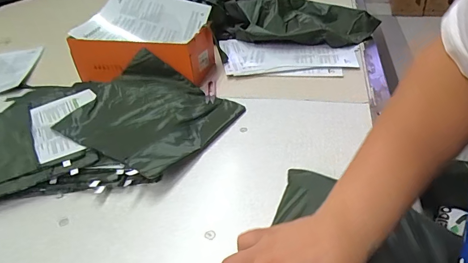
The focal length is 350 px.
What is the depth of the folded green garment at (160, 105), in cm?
69.1
